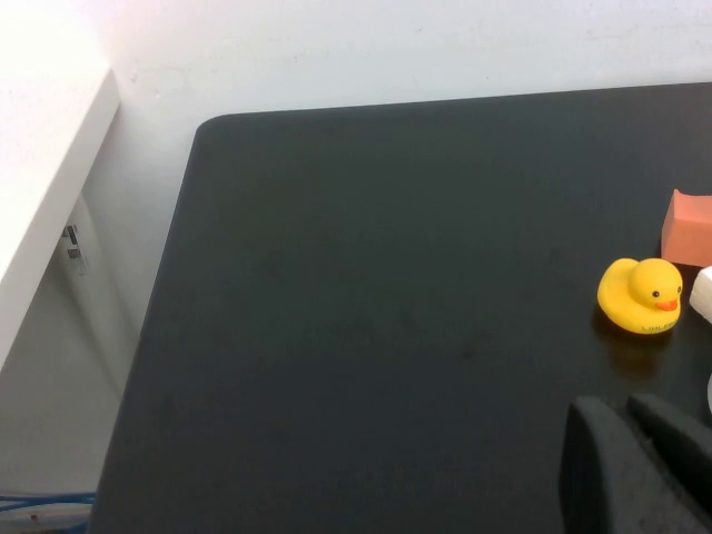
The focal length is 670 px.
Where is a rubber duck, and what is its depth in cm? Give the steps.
Position in the image: (639, 292)
Endpoints: (639, 261), (639, 333)
Span in the image = 333 − 261 = 72 px
Physical span ≈ 4.0 cm
Depth = focal length × physical span ÷ span in the image = 670 × 4.0 ÷ 72 = 37.2 cm
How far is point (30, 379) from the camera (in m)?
0.80
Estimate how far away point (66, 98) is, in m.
0.59
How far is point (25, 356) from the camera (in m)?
0.78
